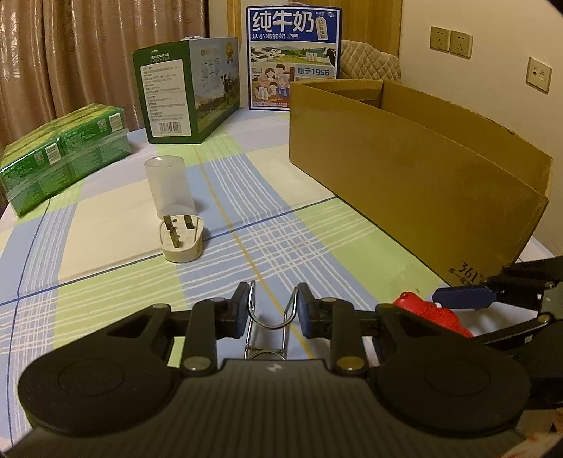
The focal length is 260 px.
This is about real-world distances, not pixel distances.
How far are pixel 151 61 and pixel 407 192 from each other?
466 mm

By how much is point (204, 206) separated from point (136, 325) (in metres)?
0.251

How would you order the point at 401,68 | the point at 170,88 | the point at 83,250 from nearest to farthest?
the point at 83,250, the point at 170,88, the point at 401,68

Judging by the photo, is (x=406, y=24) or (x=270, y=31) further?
(x=406, y=24)

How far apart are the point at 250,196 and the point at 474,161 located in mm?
262

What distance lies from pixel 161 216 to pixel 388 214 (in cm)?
26.4

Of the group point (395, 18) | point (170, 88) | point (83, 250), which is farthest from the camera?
point (395, 18)

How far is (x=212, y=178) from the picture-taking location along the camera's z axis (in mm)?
378

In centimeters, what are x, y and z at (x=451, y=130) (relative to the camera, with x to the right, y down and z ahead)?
(28.7, -15.1, 33.4)

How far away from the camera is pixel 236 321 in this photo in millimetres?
101

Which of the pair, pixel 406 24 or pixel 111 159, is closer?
pixel 111 159

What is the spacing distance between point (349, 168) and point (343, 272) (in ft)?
0.412

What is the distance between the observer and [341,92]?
1.229 feet

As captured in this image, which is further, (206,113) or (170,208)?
(206,113)

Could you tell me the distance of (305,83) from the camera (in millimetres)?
335

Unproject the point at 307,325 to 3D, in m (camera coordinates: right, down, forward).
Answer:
(0.014, 0.042, 0.103)

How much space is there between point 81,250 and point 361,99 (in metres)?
0.483

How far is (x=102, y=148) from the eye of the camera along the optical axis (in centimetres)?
39.4

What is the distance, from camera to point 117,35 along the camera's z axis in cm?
88.5

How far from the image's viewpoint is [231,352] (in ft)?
0.573

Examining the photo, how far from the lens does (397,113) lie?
1.369 ft

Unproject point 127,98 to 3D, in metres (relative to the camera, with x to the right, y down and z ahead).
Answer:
(-0.777, -0.664, 1.116)

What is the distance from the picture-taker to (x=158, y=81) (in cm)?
39.9
